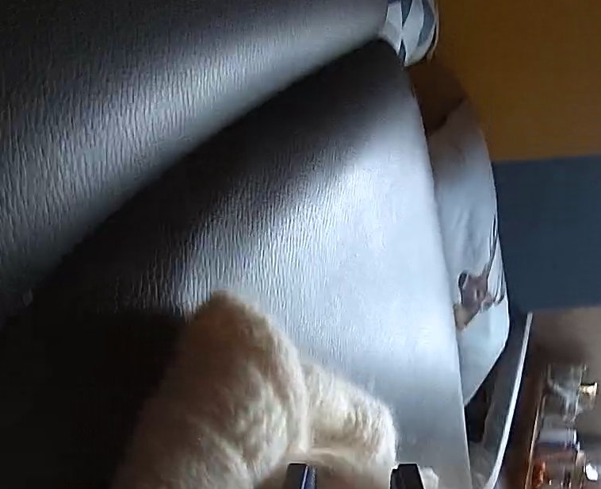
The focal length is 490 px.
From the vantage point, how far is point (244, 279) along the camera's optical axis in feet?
0.478

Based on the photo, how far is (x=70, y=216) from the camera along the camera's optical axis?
3.76 inches

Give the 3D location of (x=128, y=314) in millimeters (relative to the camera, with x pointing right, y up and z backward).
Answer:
(-40, -15, -108)

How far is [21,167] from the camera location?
0.085m

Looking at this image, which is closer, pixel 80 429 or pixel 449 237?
pixel 80 429

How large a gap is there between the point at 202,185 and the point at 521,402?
4.489ft

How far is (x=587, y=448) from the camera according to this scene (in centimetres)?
143.6

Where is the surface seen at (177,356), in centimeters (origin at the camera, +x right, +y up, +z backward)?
(-3.1, -2.6, -11.5)

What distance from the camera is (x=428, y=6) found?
22.01 inches

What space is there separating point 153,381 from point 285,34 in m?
0.123

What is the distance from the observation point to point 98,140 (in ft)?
0.331

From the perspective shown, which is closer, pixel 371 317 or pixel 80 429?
pixel 80 429

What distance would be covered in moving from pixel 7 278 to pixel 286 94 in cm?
11.4

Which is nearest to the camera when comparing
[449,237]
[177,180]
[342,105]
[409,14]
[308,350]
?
[177,180]

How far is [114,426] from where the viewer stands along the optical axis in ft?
0.330

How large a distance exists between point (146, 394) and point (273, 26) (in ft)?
0.407

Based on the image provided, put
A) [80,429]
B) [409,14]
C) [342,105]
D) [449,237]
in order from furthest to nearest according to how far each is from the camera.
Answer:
1. [449,237]
2. [409,14]
3. [342,105]
4. [80,429]

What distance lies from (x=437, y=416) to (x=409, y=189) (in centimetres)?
16.0

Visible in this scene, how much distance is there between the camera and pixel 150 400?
0.107 metres

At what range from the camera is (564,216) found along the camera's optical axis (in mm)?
805

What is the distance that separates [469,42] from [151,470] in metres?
0.764

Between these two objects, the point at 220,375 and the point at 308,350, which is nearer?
the point at 220,375

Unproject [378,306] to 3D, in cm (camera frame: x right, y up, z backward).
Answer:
(3.7, -2.9, -22.8)
